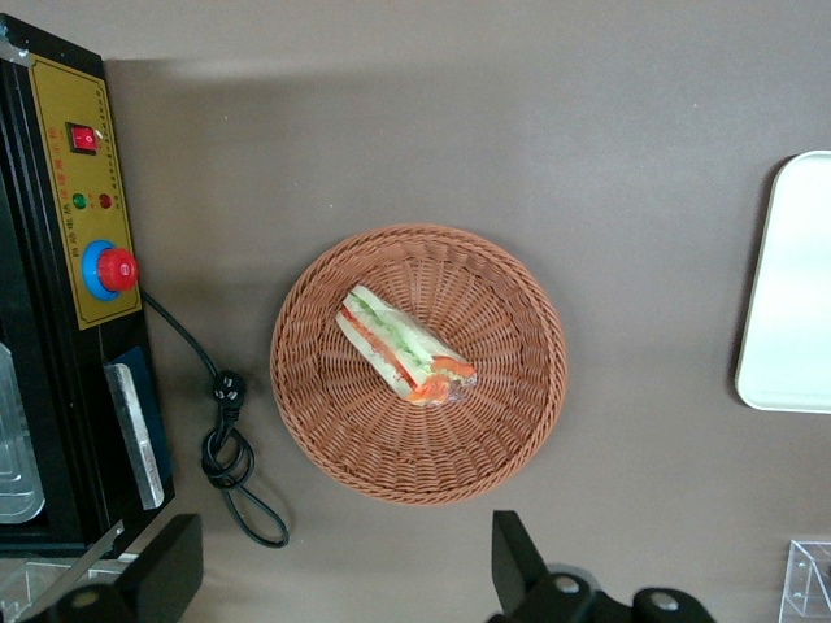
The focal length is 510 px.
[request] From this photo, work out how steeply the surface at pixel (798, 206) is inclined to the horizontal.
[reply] 1 degree.
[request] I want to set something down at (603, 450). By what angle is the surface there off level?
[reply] 0 degrees.
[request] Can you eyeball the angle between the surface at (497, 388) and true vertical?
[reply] 87 degrees.
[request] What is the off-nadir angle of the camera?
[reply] 12 degrees.
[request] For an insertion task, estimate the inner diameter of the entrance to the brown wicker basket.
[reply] 27.0 cm.
